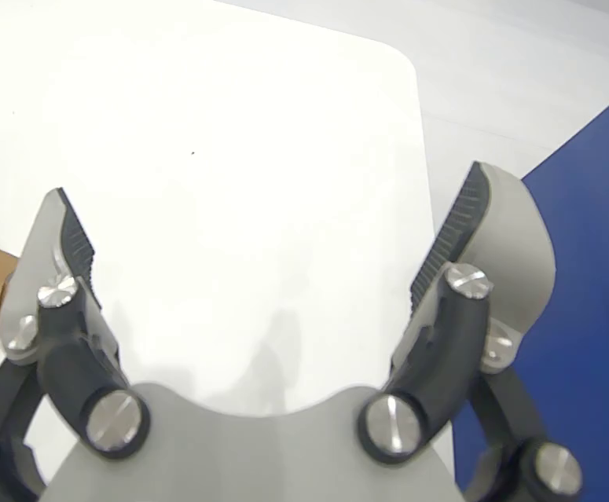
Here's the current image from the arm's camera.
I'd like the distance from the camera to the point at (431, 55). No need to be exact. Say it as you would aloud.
One hundred sixty-seven centimetres.
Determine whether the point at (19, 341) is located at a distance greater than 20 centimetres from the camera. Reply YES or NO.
NO.
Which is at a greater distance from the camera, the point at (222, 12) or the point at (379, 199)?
The point at (222, 12).
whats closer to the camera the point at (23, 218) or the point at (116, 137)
The point at (23, 218).
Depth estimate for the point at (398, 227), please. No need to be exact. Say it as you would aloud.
Thirty-six centimetres.
